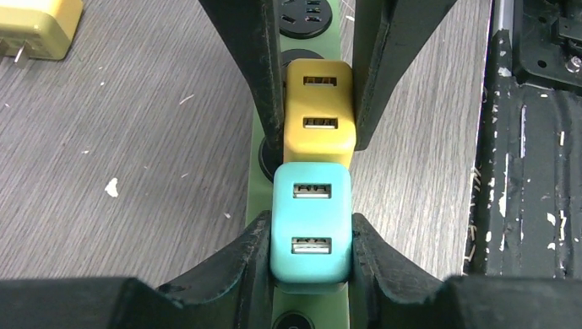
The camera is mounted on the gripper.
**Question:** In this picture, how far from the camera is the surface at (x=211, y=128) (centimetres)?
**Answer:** 21.4

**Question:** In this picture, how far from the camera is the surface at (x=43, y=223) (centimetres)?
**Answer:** 18.9

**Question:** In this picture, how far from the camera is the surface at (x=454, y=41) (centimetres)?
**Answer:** 24.7

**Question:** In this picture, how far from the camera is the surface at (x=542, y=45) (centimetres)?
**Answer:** 23.7

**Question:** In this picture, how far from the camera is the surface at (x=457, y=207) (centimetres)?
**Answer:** 19.8

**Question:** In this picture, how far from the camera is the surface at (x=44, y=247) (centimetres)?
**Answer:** 18.5

